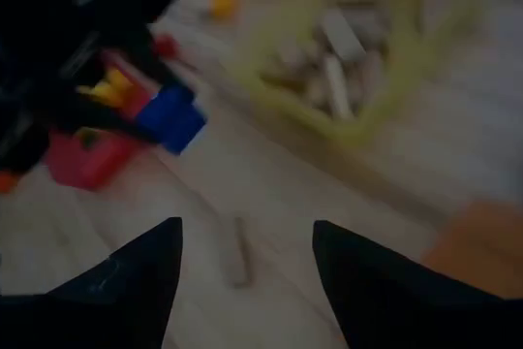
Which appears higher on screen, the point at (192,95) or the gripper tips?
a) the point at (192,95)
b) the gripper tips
a
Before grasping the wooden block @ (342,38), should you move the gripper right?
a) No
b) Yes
b
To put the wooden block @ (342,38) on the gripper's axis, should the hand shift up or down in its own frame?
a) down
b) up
b
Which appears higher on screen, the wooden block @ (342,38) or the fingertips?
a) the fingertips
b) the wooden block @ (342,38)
b
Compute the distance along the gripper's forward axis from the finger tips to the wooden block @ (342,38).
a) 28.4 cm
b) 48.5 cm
a
